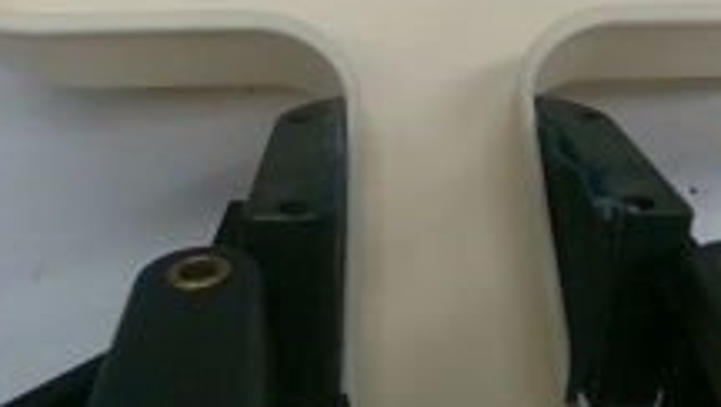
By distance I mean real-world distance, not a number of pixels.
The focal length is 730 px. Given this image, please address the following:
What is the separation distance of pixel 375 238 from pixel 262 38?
0.106 feet

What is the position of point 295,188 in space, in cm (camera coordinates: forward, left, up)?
(7.8, 0.7, 0.2)

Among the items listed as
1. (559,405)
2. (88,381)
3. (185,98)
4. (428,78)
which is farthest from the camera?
(185,98)

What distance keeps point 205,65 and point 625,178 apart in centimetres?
6.2

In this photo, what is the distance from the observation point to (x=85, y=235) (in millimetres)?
135

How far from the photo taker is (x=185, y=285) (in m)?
0.068

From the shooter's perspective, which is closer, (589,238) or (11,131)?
(589,238)

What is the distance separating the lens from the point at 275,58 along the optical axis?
10.5cm

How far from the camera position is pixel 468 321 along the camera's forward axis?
102mm

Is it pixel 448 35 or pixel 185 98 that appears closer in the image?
pixel 448 35

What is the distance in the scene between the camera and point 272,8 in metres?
0.129

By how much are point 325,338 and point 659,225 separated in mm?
36

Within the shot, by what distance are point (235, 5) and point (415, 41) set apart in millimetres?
33

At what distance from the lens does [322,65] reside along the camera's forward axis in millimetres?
103

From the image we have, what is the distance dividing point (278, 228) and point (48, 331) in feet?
0.248

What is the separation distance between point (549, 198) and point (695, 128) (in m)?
0.055

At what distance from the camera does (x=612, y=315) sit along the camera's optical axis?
2.90 inches

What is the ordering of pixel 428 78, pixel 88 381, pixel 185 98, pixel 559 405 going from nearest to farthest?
pixel 88 381, pixel 559 405, pixel 428 78, pixel 185 98

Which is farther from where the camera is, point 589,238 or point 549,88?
point 549,88

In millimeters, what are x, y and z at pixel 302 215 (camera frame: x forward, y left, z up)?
(74, 6, -1)

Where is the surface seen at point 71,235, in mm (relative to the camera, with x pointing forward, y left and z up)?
(136, 53, -6)

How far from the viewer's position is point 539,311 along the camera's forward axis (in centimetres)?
9.7

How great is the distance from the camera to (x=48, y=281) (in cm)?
13.3
